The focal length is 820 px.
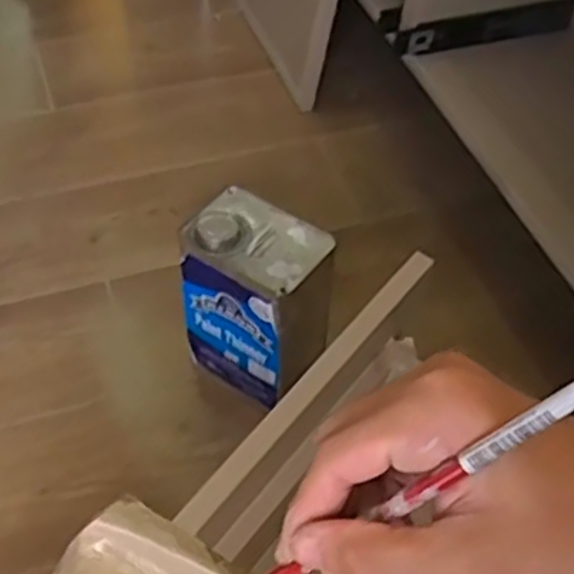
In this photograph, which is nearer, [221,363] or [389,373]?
[389,373]

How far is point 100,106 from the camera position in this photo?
1.347m

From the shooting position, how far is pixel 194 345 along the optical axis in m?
1.026

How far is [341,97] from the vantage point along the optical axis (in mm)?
1377

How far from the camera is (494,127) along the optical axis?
43.46 inches

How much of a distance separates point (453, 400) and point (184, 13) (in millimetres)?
1462

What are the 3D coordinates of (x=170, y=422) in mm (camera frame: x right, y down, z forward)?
(-147, 170, 1009)

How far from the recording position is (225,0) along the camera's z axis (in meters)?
1.587

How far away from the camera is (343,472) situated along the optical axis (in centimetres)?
27.9

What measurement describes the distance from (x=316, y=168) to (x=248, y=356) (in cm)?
48.8

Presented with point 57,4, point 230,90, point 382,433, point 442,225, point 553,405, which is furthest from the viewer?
point 57,4

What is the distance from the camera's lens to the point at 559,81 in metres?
1.193

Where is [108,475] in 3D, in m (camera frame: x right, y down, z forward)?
(-0.215, 0.227, 0.964)

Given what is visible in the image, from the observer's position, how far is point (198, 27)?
1.593 m

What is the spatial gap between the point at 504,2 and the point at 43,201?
28.07 inches

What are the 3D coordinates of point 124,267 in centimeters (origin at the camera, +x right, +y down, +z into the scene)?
(-23.4, -2.8, 116.9)

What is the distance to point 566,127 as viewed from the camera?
115.4cm

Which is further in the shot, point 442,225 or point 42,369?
point 442,225

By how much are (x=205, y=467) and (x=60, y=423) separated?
19.1 centimetres

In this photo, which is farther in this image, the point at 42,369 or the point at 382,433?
the point at 42,369

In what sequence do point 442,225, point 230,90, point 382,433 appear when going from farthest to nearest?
point 230,90
point 442,225
point 382,433

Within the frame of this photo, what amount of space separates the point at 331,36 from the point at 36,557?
2.933 ft

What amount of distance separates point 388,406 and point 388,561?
0.051m
